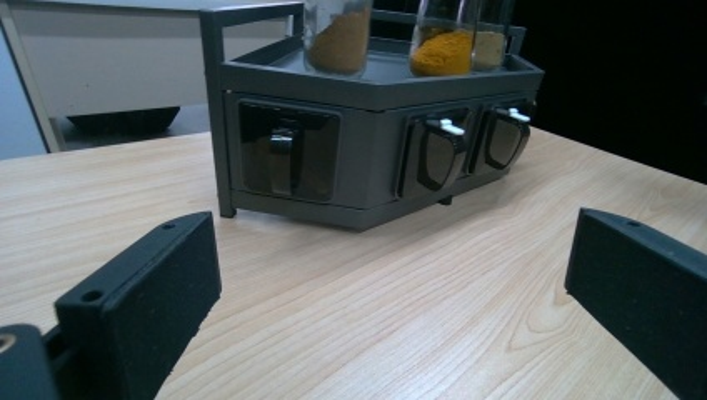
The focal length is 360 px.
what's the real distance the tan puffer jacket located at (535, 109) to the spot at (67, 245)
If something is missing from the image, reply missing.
missing
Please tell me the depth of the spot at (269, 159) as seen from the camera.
13.7 inches
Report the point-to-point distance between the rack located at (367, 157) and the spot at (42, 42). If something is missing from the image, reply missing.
59.7 inches
